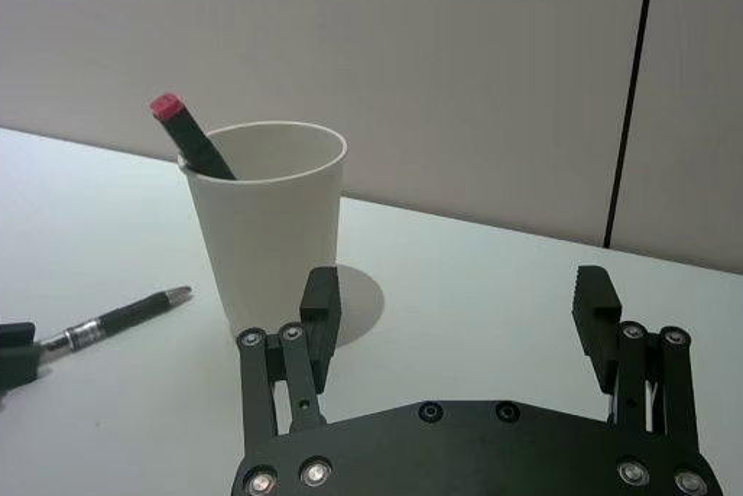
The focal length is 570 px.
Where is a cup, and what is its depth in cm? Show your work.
Position in the image: (269, 221)
Endpoints: (206, 242), (338, 201)
Apparent size = √((338 - 206)² + (242 - 201)²) = 138 px
Physical size ≈ 7.2 cm
Distance from the camera = focal length · physical size / apparent size = 570 · 7.2 / 138 = 29.7 cm
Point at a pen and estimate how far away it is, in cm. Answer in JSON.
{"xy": [112, 323], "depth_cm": 33.6}
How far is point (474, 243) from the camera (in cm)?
44.3
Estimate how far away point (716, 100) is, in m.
0.37
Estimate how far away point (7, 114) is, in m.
0.64
